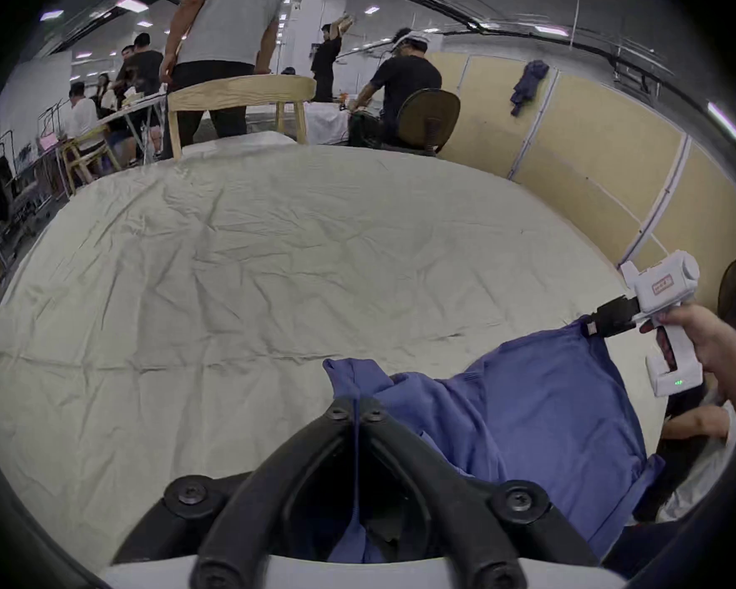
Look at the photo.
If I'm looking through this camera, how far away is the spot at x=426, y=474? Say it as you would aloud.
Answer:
Six centimetres
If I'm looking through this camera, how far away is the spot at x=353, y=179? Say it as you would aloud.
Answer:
Fifty centimetres
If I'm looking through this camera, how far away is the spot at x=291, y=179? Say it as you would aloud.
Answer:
Forty-five centimetres
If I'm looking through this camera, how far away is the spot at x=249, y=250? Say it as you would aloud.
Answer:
Twenty-nine centimetres
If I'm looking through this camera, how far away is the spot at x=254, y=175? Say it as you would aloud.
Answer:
Forty-four centimetres
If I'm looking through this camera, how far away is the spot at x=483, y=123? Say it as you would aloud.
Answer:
One hundred fifty-one centimetres
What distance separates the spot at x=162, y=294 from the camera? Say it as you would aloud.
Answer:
Twenty-one centimetres
